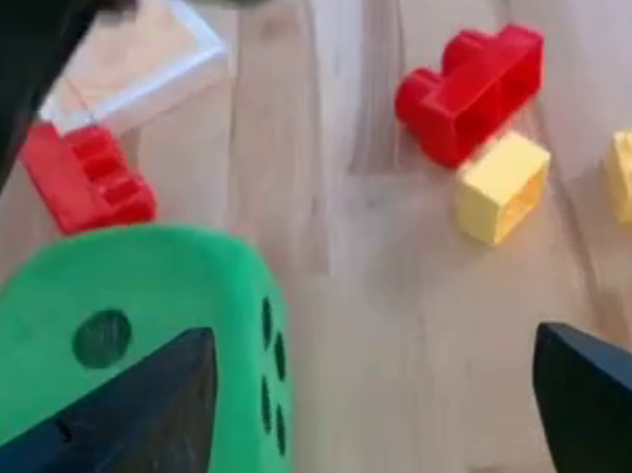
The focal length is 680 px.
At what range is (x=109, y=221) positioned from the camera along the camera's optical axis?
0.27 m

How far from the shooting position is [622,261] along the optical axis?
267mm

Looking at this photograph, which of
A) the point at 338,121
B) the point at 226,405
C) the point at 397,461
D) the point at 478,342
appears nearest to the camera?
the point at 226,405

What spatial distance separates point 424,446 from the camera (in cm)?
23.7

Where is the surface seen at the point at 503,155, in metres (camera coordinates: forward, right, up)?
(0.262, 0.072, 0.031)

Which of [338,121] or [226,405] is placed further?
[338,121]

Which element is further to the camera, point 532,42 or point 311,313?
point 532,42

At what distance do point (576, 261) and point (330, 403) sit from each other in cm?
11.3

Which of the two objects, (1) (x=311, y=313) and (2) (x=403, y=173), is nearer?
(1) (x=311, y=313)

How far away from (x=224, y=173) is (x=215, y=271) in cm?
12.7

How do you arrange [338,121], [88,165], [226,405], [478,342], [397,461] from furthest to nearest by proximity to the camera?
[338,121] → [88,165] → [478,342] → [397,461] → [226,405]

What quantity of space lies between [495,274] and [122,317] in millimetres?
150

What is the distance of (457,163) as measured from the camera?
0.30 metres

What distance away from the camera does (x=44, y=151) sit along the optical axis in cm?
28.9

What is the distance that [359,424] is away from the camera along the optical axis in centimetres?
24.3

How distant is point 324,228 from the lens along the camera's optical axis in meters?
0.29

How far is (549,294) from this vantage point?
0.26 meters

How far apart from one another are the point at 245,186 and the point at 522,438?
15.7cm

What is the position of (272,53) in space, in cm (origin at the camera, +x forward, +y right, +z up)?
(35.1, -2.2, 9.4)

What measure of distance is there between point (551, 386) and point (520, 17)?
0.29m

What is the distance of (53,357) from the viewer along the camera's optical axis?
0.601 ft

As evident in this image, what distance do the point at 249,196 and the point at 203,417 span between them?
0.21 m

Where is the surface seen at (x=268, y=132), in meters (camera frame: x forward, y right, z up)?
(0.323, -0.023, 0.049)
